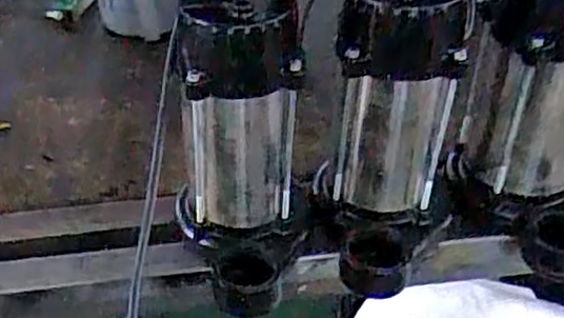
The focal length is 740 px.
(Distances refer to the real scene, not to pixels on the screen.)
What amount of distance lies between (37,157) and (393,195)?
0.371 m

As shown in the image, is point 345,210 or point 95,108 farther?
point 95,108

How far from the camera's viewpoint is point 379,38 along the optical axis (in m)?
0.559

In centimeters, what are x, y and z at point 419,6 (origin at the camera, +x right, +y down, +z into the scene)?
(9.6, -10.9, 54.8)

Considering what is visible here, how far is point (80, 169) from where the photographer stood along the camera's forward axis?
2.441 feet

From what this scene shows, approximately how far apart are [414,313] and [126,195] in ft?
2.519

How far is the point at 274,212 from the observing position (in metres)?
0.634

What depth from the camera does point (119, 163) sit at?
0.745m

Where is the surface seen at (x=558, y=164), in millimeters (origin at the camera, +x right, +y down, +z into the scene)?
(229, 5, 664)

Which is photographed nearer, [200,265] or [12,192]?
[200,265]

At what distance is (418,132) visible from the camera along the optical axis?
60.8 centimetres

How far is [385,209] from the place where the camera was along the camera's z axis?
0.654m

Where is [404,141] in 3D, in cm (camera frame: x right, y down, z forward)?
(9.6, -1.4, 61.5)

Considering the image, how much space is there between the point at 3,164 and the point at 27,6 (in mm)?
380

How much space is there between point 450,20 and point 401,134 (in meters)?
0.101

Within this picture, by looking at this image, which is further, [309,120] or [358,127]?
[309,120]

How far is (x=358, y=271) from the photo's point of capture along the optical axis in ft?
2.112

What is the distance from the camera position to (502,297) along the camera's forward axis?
49.03 inches

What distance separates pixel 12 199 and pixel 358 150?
0.342m

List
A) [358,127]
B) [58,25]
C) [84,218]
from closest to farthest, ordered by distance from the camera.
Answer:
[358,127] → [84,218] → [58,25]

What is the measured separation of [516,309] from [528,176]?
61.3cm

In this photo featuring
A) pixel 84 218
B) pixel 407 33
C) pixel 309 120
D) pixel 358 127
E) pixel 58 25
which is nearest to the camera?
pixel 407 33

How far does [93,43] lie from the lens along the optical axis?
3.274 feet
